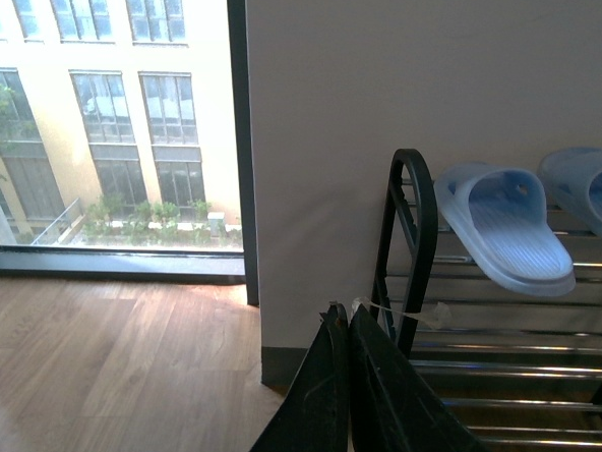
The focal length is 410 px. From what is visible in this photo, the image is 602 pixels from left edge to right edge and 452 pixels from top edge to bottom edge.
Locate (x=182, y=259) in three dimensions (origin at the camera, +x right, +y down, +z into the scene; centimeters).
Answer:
(-34.4, 9.6, 118.5)

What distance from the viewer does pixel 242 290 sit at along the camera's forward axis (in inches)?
43.29

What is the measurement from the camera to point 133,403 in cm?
79.4

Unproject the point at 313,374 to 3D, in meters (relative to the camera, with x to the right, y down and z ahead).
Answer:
(0.002, 0.026, 0.072)

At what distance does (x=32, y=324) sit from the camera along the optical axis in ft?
3.253

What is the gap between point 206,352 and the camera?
907 mm

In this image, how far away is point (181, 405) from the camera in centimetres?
78.6

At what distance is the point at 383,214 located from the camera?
0.570 metres

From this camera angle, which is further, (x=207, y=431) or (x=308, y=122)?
(x=207, y=431)

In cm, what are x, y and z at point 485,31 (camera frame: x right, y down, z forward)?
(20.6, -21.8, 44.8)

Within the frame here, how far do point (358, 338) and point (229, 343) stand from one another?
90.2cm

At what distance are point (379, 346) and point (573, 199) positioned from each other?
1.539 ft

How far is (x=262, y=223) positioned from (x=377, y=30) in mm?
297

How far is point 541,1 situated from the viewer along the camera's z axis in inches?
16.93

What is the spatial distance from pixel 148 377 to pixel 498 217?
756mm

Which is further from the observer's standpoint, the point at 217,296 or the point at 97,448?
the point at 217,296

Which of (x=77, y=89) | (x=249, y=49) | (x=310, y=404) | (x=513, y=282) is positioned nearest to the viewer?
(x=310, y=404)

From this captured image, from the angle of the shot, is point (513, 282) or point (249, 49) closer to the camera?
point (513, 282)

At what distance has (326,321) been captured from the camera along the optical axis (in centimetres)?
8.8

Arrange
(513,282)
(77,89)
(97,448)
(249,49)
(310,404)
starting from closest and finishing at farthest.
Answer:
(310,404) < (513,282) < (249,49) < (97,448) < (77,89)

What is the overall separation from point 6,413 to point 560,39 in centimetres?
107.5

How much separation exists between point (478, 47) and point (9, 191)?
1.222 meters

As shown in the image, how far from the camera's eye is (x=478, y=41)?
45.3 centimetres
